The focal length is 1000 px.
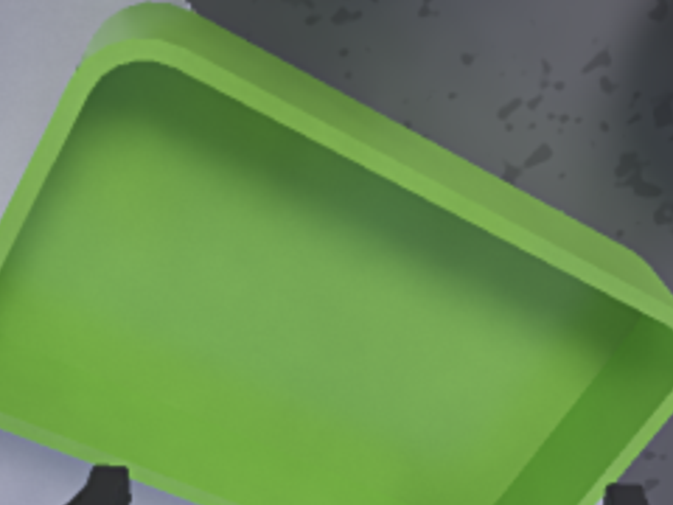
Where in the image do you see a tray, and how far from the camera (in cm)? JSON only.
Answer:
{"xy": [312, 318], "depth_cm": 21.8}

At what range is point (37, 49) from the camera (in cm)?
19.0

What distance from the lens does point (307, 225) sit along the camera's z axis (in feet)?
0.683

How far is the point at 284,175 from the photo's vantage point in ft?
0.665

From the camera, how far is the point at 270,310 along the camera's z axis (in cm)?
21.6

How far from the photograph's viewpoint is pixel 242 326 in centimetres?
21.8

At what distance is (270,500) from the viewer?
0.709 feet

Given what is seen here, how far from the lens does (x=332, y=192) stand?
0.673 ft

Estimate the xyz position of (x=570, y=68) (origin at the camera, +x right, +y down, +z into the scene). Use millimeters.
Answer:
(48, -38, 202)

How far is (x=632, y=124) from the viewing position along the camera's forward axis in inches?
8.23
